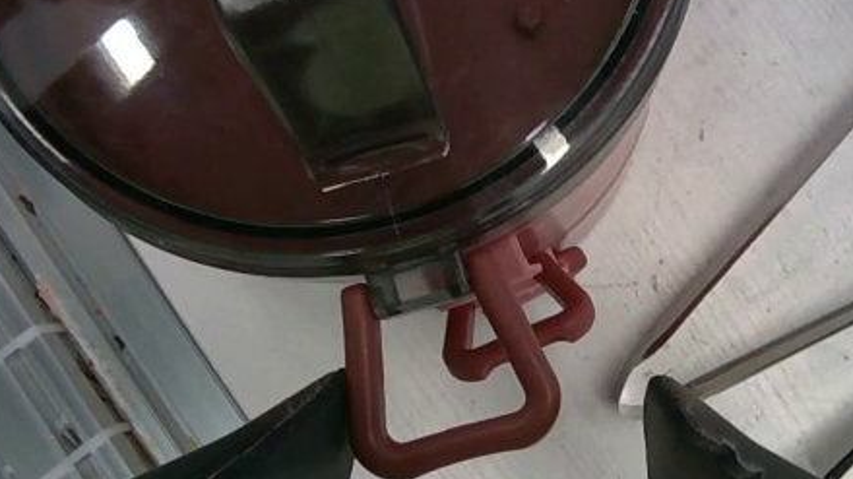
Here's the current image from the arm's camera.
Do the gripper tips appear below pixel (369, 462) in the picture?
no

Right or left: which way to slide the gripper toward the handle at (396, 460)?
left

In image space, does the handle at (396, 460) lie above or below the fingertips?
below

